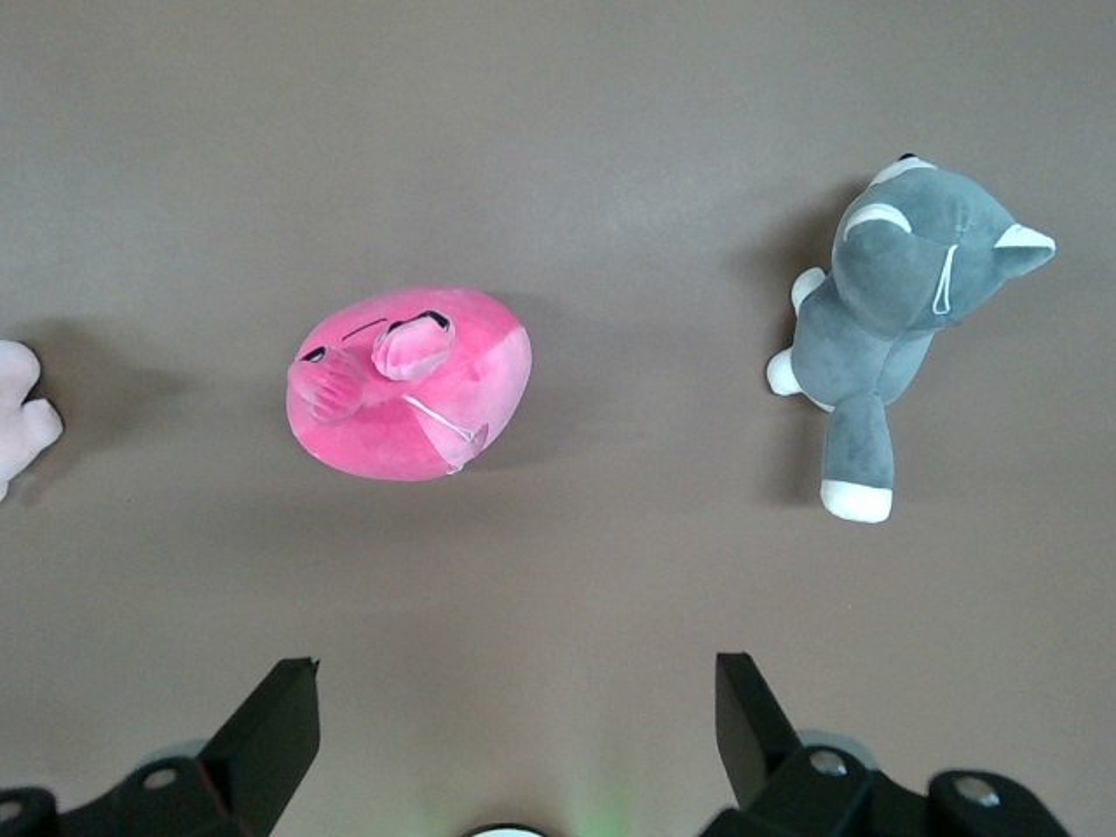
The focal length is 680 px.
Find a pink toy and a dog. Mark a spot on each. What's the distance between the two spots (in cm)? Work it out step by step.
Pink toy: at (410, 384), depth: about 44.6 cm
Dog: at (898, 323), depth: about 47.5 cm
Difference across the image: about 34.1 cm
Depth difference = 47.5 - 44.6 = 2.9 cm
Straight-line distance = sqrt(difference across the image^2 + depth difference^2) = sqrt(34.1^2 + 2.9^2) = 34.2 cm
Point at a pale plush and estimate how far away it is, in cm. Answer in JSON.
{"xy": [21, 428], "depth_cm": 56.2}
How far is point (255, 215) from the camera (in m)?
0.567
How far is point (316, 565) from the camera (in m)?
0.630
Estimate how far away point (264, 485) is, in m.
0.613
